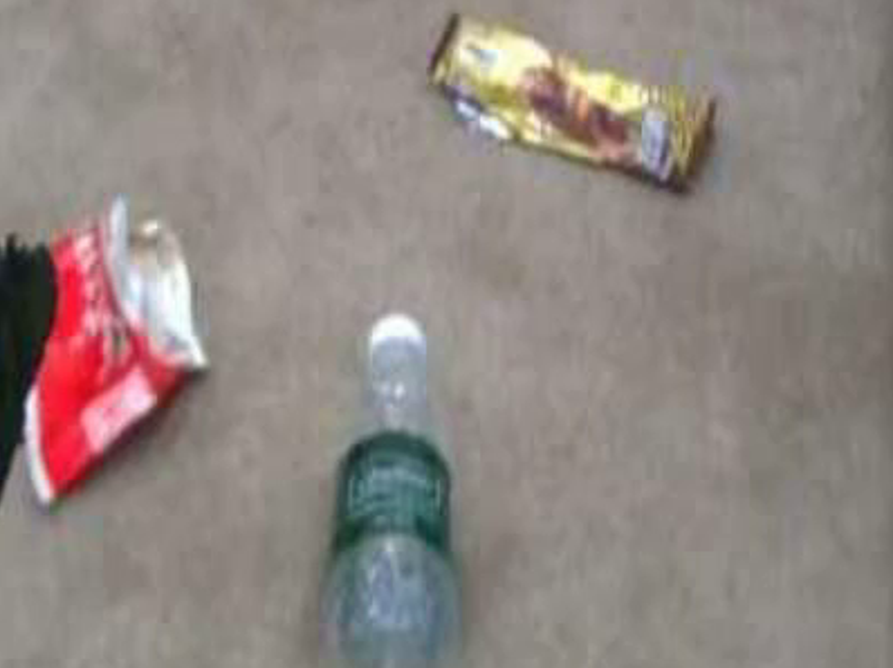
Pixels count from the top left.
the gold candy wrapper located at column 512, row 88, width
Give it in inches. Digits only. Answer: 2.3
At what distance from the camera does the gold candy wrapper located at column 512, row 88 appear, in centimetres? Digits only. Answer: 78.8
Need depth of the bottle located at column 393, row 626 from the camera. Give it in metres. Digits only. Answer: 0.459
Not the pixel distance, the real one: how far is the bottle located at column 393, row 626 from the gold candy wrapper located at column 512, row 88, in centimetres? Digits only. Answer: 40.0
